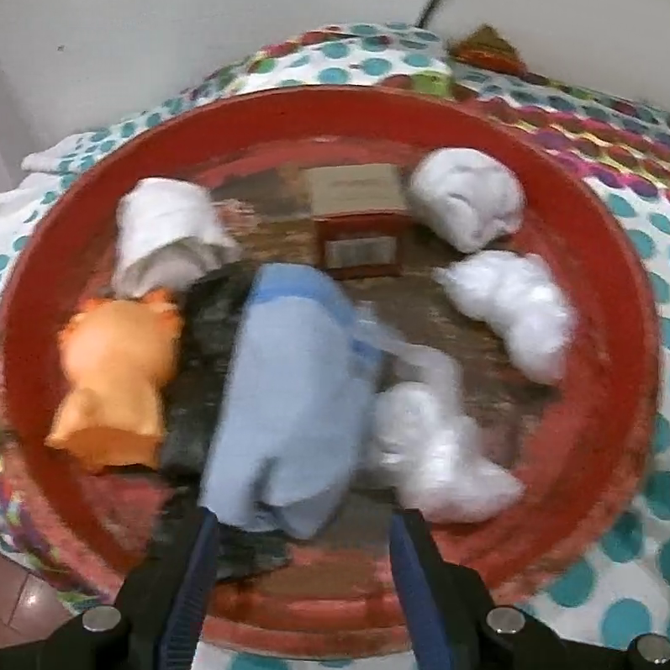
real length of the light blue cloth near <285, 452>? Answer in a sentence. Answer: The actual length of the light blue cloth near <285, 452> is close to 3.9 inches.
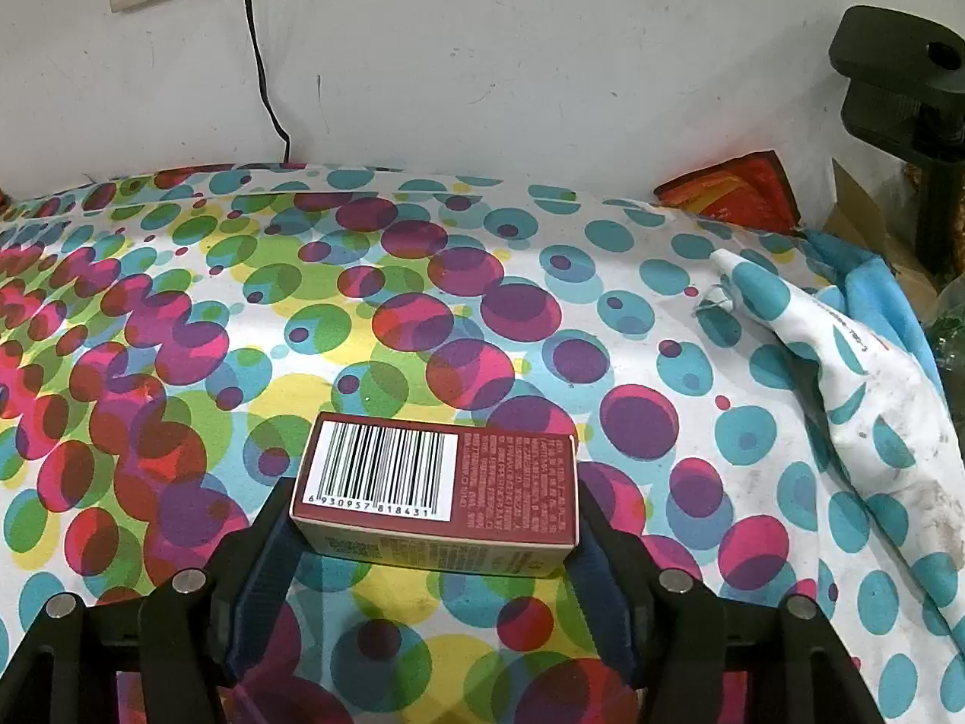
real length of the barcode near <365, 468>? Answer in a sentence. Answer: The actual length of the barcode near <365, 468> is close to 1.2 inches.
